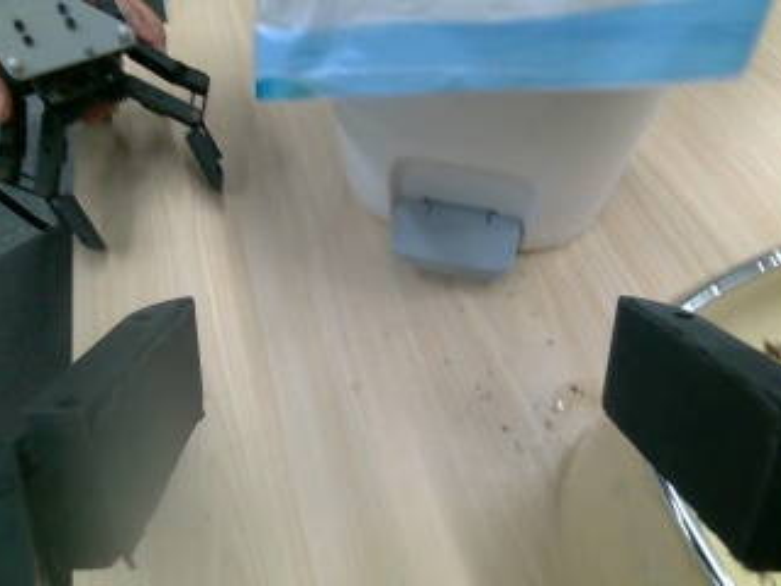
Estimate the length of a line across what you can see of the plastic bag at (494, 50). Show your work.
True span ~ 13.7 cm
Opposite edges: (257, 50), (752, 50)
Apparent span = 752 - 257 = 495 px
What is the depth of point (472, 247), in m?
0.281
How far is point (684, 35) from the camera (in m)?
0.126
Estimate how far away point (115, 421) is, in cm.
6.8
